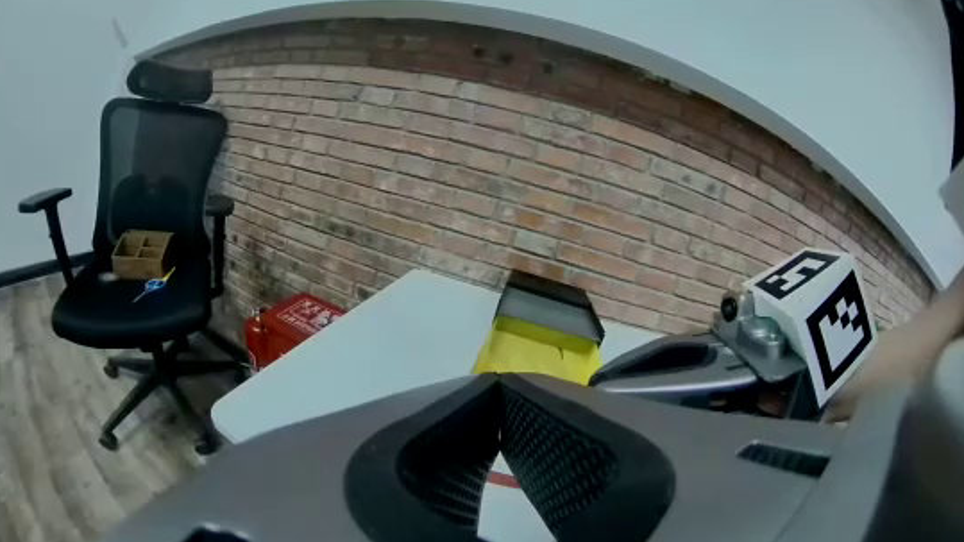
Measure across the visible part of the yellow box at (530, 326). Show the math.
Real span ~ 21.1 cm
Opposite edges: (492, 322), (602, 334)
Span in pixels = sqrt((602 - 492)**2 + (334 - 322)**2) = 111 px
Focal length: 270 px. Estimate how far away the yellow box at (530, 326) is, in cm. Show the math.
Distance from the camera = focal length * real span / span in pixels = 270 * 21.1 / 111 = 51.3 cm
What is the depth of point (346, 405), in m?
0.257
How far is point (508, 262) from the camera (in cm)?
72.9
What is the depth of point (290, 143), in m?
0.745
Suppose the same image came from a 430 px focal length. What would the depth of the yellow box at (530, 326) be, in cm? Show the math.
Distance from the camera = focal length * real span / span in pixels = 430 * 21.1 / 111 = 81.7 cm
